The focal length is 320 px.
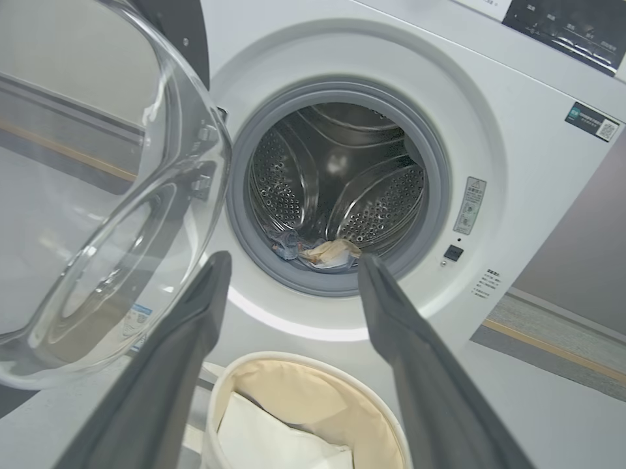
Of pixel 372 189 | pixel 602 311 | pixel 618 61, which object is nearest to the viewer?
pixel 618 61

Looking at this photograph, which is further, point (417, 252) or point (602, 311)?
point (602, 311)

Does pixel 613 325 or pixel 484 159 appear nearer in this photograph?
pixel 484 159

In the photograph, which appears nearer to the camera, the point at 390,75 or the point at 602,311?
the point at 390,75

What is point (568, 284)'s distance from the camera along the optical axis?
1303mm

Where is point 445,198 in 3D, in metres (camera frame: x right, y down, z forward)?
(0.184, -0.050, 0.450)

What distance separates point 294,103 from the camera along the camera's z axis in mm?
421

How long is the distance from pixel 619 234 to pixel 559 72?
121.7 cm

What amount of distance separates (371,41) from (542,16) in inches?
7.54

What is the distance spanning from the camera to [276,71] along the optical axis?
40.9 centimetres

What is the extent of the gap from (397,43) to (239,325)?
49.4 centimetres

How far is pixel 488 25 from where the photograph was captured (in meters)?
0.354

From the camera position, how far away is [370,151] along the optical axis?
75.7 centimetres

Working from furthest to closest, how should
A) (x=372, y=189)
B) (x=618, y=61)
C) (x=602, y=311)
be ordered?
1. (x=602, y=311)
2. (x=372, y=189)
3. (x=618, y=61)

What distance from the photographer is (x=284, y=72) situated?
1.342 ft

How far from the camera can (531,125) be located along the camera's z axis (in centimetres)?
38.7

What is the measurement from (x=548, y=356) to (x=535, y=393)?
9.24 inches

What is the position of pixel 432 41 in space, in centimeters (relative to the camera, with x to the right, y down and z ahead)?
(13.8, -22.5, 36.5)

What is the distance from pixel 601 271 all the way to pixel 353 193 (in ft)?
3.788

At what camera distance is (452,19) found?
35.5 cm

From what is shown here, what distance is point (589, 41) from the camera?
350 millimetres

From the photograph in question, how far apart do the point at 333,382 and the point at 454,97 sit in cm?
48.2

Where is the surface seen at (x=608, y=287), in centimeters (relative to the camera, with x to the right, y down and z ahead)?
(118.2, 21.4, 128.0)
